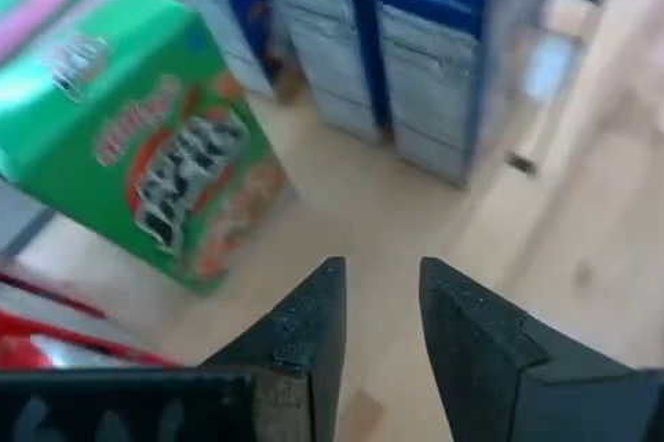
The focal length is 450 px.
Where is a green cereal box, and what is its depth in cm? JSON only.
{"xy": [110, 123], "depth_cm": 13.3}
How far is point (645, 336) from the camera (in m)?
0.31
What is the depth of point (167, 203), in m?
0.17
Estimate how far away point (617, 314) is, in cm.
31.8
